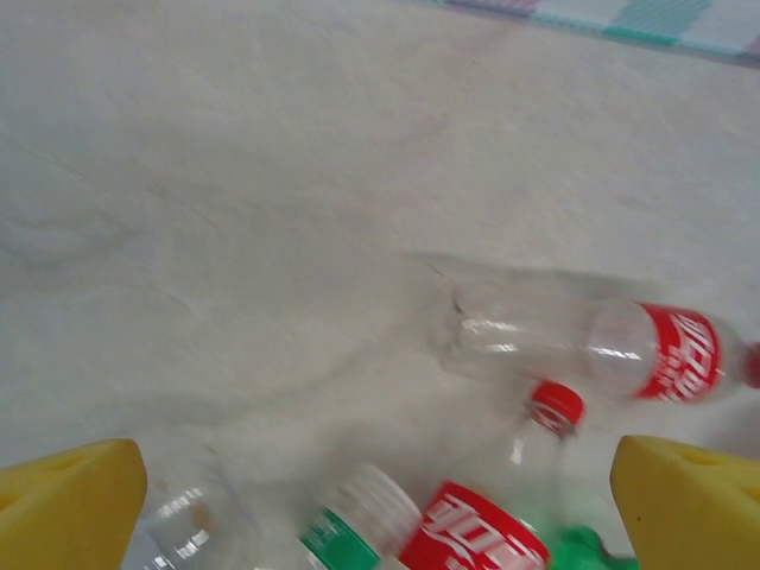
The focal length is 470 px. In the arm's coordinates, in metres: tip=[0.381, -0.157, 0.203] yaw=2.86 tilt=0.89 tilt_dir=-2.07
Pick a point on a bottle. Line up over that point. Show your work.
Bottle: at (492, 517)
Spot straight below the gripper: (290, 479)
Error right in the image ~ 0.087 m
Error up in the image ~ -0.016 m
Image right, in the arm's axes = (cos(yaw), sin(yaw)) = (cos(2.86), sin(2.86)) = (-0.961, 0.278)
Image up, in the arm's axes = (-sin(yaw), cos(yaw)) = (-0.278, -0.961)
Move = error right * image right + error up * image up = 0.087 * (-0.961, 0.278) + (-0.016) * (-0.278, -0.961) = (-0.079, 0.040) m
New position = tip + move = (0.381, -0.157) + (-0.079, 0.040) = (0.302, -0.117) m
Distance to move = sqrt((-0.079)**2 + 0.040**2) = 0.089 m
Lined up before moving (within 0.02 m)? 0.089 >= 0.02, so no
